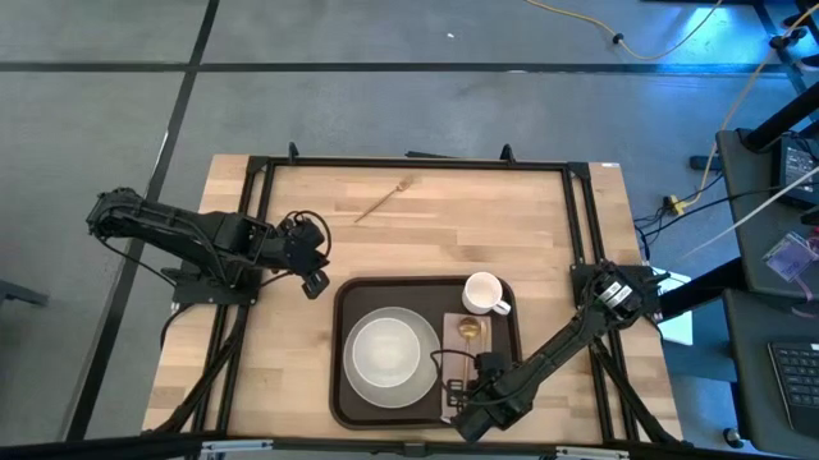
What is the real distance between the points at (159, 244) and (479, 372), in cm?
69.5
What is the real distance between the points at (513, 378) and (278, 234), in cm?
53.7
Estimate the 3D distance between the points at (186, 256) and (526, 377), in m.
0.706
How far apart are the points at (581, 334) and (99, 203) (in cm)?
86.0
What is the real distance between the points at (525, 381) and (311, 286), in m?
0.423
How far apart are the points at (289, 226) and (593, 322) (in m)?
0.594
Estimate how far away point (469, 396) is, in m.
0.859
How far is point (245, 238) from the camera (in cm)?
69.0
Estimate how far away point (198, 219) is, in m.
0.684
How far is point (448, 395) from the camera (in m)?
0.856
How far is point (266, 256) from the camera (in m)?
0.698
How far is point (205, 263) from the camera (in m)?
0.878
